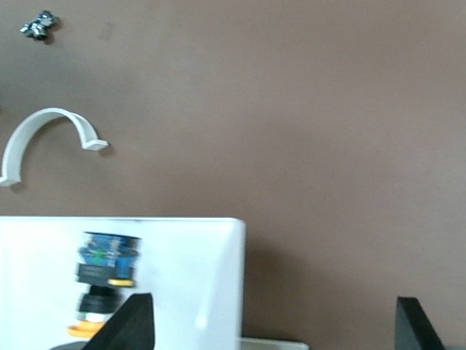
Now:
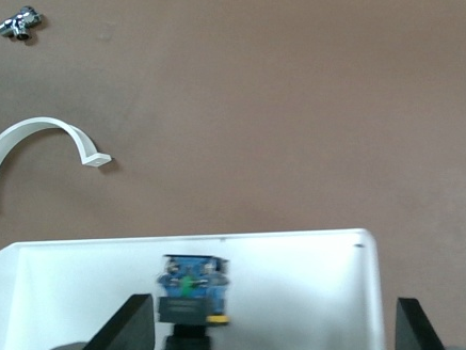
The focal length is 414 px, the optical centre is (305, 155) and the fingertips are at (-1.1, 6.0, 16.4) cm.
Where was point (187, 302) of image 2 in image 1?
[95, 268]
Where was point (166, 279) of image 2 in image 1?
[84, 250]
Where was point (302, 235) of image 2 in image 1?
[192, 221]
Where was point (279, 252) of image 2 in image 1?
[177, 234]
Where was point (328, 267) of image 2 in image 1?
[210, 248]
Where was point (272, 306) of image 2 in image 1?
[170, 276]
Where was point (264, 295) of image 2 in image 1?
[164, 266]
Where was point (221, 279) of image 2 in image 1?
[125, 252]
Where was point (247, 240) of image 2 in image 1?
[156, 223]
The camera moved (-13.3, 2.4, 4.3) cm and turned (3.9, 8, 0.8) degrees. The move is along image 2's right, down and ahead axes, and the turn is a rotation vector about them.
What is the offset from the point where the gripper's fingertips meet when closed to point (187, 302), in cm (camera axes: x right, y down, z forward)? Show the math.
Match in image 1: (95, 268)
Lens distortion: small
Without the rotation = (95, 268) rotated by (-3.9, -8, -0.8) degrees = (12, 314)
Disparity in x = 12 - 187 = -175 px
Pixels from centre = 12 - 305 = -293 px
Depth = (focal length × move right - pixels from centre × move ahead) / disparity = (414 × (-13.3) - (-293) × 4.3) / (-175) = (-5506.2 - (-1259.9)) / (-175) = -4246.3 / (-175) = 24.3 cm
Right of the camera = (x - centre x) × depth / focal length = (187 - 305) × 24.3 / 414 = -6.9 cm
Down from the camera = (y - centre y) × depth / focal length = (302 - 155) × 24.3 / 414 = 8.6 cm
From the fingertips = (right, down, depth) - fingertips = (-6.9, 8.6, 24.3) - (-1.1, 6.0, 16.4) = (-5.8, 2.6, 7.9) cm
Between the fingers? no
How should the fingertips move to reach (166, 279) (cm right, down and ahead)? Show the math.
Match in image 1: (84, 250)
Lens distortion: small
Without the rotation = (84, 250) rotated by (-3.9, -8, -0.8) degrees = (-1, 294)
Disparity in x = -1 - 166 = -167 px
Pixels from centre = -1 - 305 = -306 px
Depth = (focal length × move right - pixels from centre × move ahead) / disparity = (414 × (-13.3) - (-306) × 4.3) / (-167) = (-5506.2 - (-1315.8)) / (-167) = -4190.4 / (-167) = 25.1 cm
Right of the camera = (x - centre x) × depth / focal length = (166 - 305) × 25.1 / 414 = -8.4 cm
Down from the camera = (y - centre y) × depth / focal length = (279 - 155) × 25.1 / 414 = 7.5 cm
From the fingertips = (right, down, depth) - fingertips = (-8.4, 7.5, 25.1) - (-1.1, 6.0, 16.4) = (-7.3, 1.5, 8.7) cm
Between the fingers? no
